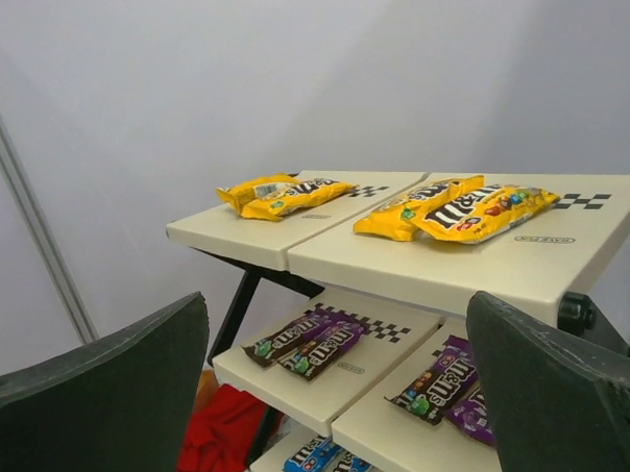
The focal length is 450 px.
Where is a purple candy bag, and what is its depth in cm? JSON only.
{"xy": [434, 392], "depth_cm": 46.7}
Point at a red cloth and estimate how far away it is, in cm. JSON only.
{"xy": [222, 426], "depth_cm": 77.6}
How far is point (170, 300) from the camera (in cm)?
101.8
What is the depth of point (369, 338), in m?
0.609
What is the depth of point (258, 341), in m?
0.656
